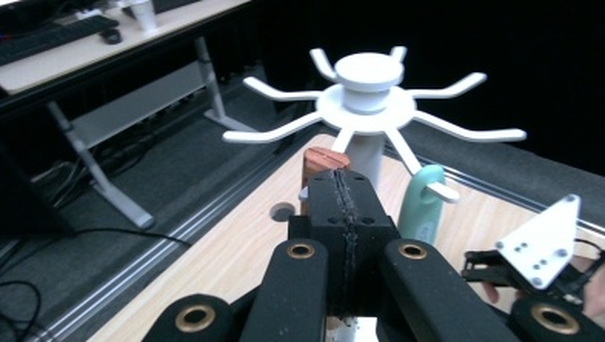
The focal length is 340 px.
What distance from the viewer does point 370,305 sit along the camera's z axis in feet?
0.275

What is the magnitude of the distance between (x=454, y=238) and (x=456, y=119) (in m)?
1.099

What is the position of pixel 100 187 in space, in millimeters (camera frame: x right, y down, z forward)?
(-993, 80, 1650)

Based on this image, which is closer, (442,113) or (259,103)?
(442,113)

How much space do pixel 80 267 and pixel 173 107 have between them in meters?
1.220

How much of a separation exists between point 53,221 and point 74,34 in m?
0.704

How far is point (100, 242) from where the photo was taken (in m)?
1.485

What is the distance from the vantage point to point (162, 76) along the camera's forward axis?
1.842 meters

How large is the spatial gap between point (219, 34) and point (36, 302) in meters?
1.844

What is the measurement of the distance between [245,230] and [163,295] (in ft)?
0.556

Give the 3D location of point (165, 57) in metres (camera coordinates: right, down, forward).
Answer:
(-0.747, -0.618, 1.836)

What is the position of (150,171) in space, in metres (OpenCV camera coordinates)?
(-0.823, 0.004, 1.813)

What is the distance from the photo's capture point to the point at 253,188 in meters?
1.660

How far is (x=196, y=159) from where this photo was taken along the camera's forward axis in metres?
1.863

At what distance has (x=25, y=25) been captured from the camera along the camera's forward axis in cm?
130.9

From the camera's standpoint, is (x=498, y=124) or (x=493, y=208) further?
(x=498, y=124)

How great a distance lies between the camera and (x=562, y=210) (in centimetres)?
29.5

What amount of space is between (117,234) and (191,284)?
1172mm

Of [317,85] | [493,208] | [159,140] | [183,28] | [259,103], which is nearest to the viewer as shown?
[493,208]

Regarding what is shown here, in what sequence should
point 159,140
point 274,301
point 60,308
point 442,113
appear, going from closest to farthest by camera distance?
point 274,301 → point 60,308 → point 442,113 → point 159,140

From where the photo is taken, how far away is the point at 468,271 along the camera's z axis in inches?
14.90

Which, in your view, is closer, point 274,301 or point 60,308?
point 274,301

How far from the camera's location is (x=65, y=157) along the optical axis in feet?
6.336
